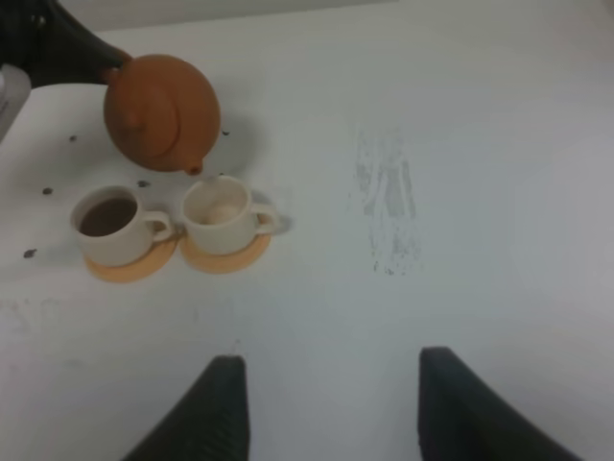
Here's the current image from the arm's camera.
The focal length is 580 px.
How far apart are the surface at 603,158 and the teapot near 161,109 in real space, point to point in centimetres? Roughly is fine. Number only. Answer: 25
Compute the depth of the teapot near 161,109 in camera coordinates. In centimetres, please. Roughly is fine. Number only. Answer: 28
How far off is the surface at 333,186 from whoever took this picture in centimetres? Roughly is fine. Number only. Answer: 35
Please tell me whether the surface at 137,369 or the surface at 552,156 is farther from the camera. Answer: surface at 552,156
